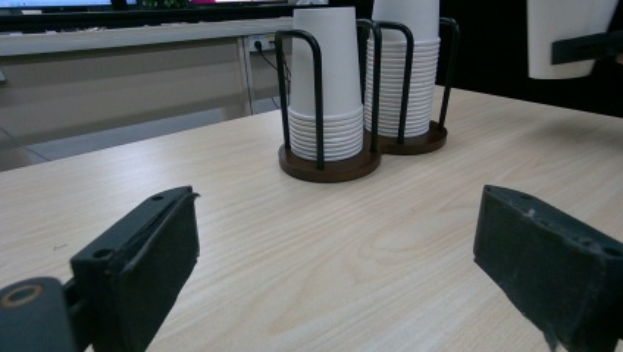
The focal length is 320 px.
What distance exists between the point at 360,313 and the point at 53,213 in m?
0.265

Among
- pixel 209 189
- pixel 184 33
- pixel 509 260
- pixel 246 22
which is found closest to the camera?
pixel 509 260

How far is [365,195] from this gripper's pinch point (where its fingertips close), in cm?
16.2

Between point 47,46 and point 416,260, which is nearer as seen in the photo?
point 416,260

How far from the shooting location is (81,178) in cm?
32.2

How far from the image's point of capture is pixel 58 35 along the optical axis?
1153mm

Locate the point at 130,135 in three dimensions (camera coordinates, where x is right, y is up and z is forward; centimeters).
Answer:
(-82.4, 18.6, 143.6)

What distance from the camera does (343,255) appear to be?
20.8 centimetres

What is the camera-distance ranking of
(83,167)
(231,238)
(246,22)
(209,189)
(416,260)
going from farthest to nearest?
(246,22)
(83,167)
(209,189)
(231,238)
(416,260)

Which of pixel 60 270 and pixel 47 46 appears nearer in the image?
pixel 60 270

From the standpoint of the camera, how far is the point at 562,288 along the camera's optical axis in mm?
64

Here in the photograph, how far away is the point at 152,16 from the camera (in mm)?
940

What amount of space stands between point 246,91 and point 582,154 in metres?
1.497

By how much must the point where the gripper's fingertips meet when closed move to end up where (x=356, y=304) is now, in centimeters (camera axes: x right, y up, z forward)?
(1.5, -6.3, 6.1)

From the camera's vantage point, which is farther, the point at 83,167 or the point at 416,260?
the point at 83,167

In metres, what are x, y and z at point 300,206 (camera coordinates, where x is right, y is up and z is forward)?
(-0.010, -0.024, 0.262)

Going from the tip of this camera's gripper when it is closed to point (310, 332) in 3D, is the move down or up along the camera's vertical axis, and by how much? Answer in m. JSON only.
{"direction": "down", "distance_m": 0.071}

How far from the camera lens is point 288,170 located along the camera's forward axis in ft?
1.005

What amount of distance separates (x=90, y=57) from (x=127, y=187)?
1265mm

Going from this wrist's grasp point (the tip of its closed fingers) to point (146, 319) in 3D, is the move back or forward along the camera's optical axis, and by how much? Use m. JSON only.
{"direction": "back", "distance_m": 0.046}

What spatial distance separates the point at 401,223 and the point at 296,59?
0.166m

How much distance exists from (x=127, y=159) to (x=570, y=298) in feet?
1.306

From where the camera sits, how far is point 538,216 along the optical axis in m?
0.073

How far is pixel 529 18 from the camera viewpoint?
13.36 inches

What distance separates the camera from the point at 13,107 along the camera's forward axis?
1186 millimetres

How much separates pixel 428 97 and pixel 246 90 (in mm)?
1408

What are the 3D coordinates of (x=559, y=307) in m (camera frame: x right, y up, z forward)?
(0.051, -0.027, 0.065)
